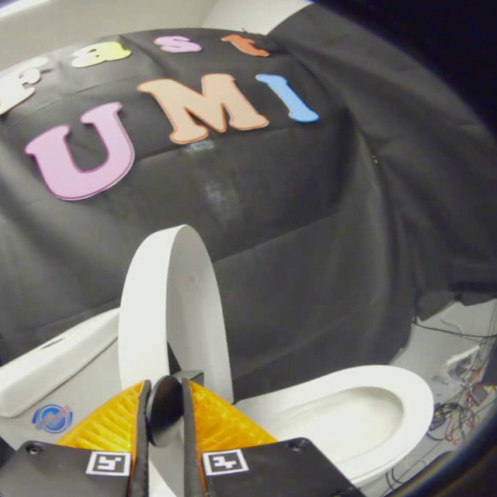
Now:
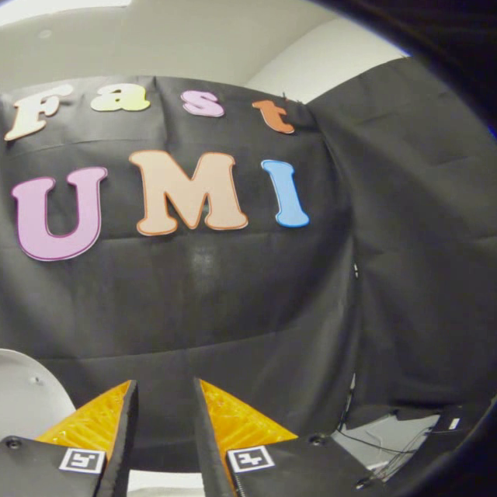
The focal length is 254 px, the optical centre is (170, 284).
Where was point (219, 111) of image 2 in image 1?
[196, 47]
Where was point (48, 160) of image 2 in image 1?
[52, 113]
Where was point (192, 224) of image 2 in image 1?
[221, 128]
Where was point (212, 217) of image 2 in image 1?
[235, 121]
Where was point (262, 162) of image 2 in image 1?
[257, 76]
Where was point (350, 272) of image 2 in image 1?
[370, 159]
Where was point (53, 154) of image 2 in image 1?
[56, 108]
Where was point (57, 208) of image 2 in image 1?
[81, 147]
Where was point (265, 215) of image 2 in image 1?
[280, 115]
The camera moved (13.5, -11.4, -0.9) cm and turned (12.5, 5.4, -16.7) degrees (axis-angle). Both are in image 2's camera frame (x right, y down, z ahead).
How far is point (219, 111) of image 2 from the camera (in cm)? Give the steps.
Match in image 1: (196, 47)
Lens distortion: too large to triangulate
Estimated depth ≈ 75.6 cm
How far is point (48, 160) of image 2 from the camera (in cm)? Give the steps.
Match in image 1: (52, 113)
Lens distortion: too large to triangulate
Estimated depth ≈ 63.6 cm
